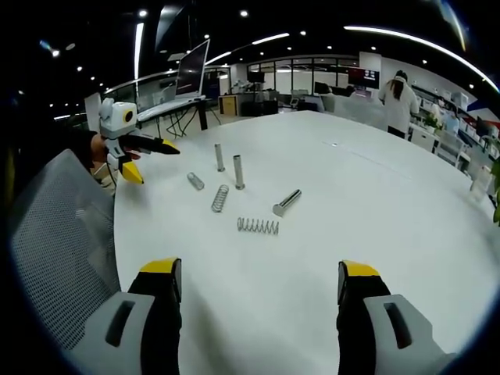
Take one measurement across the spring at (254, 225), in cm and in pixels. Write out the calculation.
Physical size ≈ 5.3 cm
Opposite edges: (238, 224), (278, 228)
Size in the image = sqrt((278 - 238)^2 + (228 - 224)^2) = 40 px
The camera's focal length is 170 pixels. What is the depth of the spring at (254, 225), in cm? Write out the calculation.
Distance = focal length * physical size / size in the image = 170 * 5.3 / 40 = 22.5 cm
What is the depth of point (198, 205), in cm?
25.0
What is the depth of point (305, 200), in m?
0.25
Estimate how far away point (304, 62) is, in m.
4.17
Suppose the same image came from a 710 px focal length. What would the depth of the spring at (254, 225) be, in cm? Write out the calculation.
Distance = focal length * physical size / size in the image = 710 * 5.3 / 40 = 94.1 cm
